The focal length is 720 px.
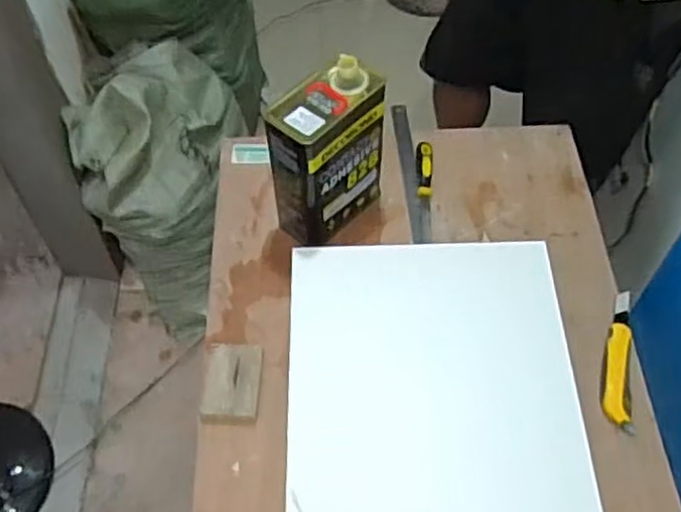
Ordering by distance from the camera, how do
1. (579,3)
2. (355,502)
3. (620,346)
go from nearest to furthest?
(355,502) < (620,346) < (579,3)

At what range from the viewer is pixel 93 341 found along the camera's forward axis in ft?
5.179

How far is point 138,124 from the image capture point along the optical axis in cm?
133.4

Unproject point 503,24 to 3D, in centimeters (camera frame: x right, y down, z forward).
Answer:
(29.2, -41.4, 128.5)

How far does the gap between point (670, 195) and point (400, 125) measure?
525mm

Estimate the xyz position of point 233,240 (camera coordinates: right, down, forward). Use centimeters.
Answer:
(-16.9, -2.5, 113.2)

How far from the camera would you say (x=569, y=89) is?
1233mm

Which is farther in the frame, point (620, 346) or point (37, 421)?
point (37, 421)

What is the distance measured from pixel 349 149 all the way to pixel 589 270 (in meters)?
0.413

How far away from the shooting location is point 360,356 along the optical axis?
0.961m

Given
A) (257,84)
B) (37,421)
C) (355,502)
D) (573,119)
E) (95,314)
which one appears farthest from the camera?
(257,84)

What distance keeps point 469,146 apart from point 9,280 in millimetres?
1107

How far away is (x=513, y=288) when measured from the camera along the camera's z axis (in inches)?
39.74

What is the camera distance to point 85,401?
4.908ft

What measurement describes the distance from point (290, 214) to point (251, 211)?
0.113 meters

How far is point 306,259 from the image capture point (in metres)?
1.040

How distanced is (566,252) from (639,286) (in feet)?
1.384

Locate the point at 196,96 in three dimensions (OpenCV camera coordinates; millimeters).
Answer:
(-281, -313, 1403)

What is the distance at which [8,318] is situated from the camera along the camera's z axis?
1576mm

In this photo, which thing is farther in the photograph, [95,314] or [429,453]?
[95,314]

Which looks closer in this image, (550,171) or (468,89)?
(550,171)

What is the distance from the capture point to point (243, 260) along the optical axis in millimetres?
1111

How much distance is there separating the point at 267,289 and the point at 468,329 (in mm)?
306
